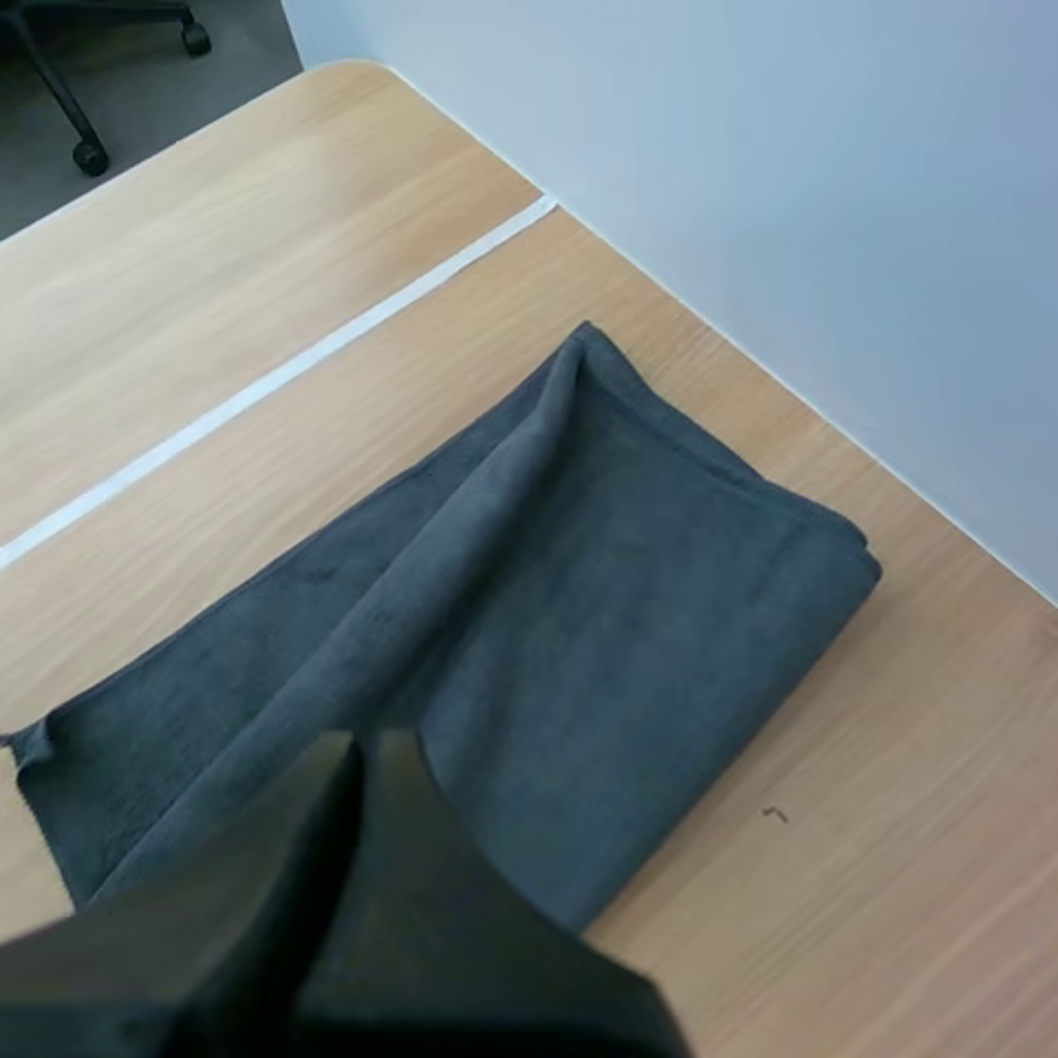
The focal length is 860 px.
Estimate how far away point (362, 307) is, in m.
0.48
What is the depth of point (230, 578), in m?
0.41
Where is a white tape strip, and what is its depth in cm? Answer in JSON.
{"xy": [441, 274], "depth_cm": 48.9}
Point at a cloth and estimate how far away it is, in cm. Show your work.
Pixel: (578, 596)
Edge pixels: (331, 526), (603, 906)
Size in pixels = √((603 - 331)² + (906 - 526)²) = 467 px
Physical size ≈ 20.6 cm
Distance from the camera = focal length · physical size / size in pixels = 860 · 20.6 / 467 = 37.9 cm
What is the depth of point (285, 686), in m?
0.36
